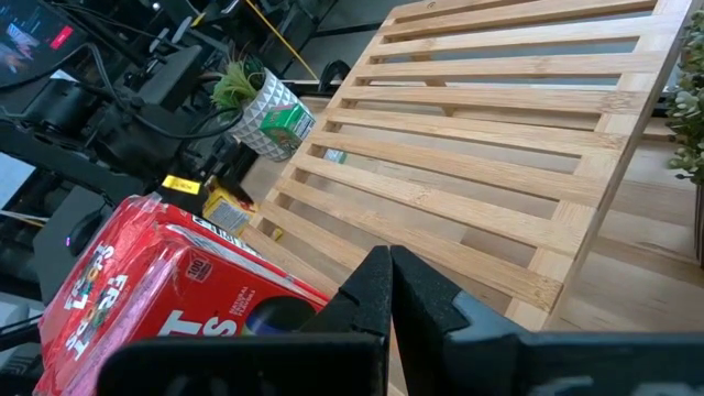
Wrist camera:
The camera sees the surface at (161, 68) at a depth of 1276 mm.
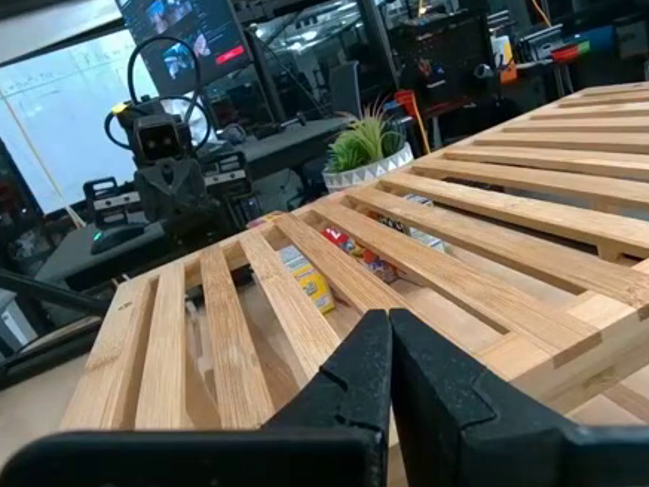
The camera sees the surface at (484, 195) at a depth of 241 mm.
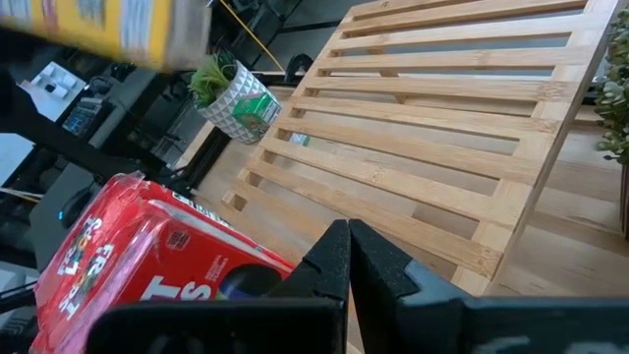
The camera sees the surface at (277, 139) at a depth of 328 mm.
